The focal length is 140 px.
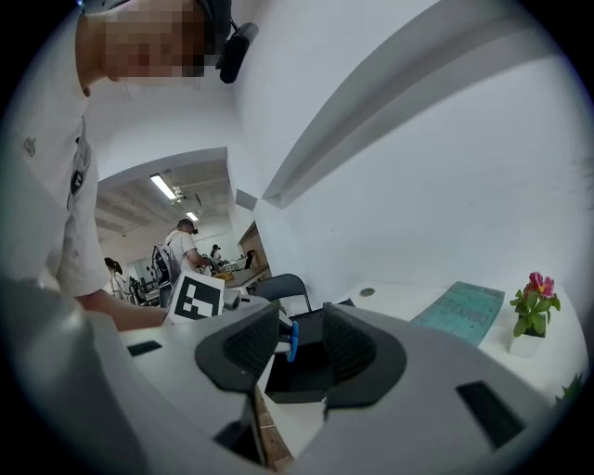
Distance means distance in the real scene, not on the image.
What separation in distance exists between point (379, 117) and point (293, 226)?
0.918m

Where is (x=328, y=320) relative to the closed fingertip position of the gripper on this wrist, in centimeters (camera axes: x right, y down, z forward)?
(3.0, 1.4, -0.7)

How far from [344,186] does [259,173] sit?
0.742m

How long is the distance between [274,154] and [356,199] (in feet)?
1.784

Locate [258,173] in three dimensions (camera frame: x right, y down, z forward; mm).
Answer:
(-330, -502, 1068)

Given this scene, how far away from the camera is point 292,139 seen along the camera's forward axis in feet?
1.855

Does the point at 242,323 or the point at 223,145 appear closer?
the point at 242,323

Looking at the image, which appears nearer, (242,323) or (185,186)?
(242,323)

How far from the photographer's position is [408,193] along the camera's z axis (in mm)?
384

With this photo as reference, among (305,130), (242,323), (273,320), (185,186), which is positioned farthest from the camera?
(185,186)

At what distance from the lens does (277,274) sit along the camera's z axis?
1.305 meters

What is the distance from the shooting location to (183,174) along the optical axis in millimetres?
2377

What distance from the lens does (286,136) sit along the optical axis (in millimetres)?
604

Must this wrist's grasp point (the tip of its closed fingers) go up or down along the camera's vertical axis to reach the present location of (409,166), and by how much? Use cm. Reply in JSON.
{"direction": "up", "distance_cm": 27.3}

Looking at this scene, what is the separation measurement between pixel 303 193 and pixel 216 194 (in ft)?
12.462

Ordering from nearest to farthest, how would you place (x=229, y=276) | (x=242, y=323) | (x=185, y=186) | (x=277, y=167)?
(x=242, y=323), (x=277, y=167), (x=229, y=276), (x=185, y=186)

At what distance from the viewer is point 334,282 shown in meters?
0.886

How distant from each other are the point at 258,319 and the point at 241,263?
392.3 centimetres

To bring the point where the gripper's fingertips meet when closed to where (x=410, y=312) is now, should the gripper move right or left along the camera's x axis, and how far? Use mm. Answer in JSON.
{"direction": "right", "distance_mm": 349}

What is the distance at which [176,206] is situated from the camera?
3.106 metres

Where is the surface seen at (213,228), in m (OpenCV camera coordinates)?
(-3.004, -0.235, 4.461)

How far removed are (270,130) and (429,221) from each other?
2.945 ft

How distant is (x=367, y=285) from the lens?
60.6 cm

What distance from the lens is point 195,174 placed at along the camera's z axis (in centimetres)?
254.2

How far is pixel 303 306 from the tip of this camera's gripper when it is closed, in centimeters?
118.4

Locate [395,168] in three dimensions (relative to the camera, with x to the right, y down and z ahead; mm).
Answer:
(326, -226, 393)

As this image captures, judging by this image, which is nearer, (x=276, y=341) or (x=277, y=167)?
(x=276, y=341)
